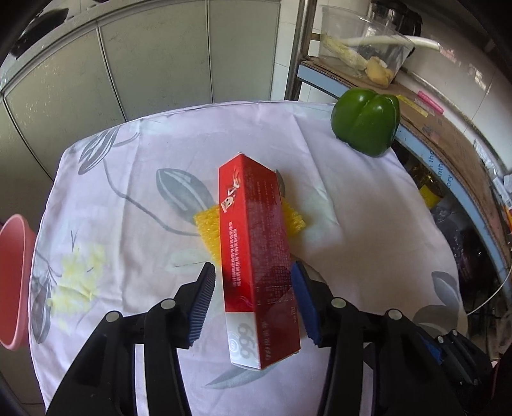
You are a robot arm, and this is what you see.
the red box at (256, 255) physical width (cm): 4.5
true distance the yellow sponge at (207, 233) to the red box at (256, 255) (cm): 5.9
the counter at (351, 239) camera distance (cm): 16.4
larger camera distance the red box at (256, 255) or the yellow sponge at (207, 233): yellow sponge
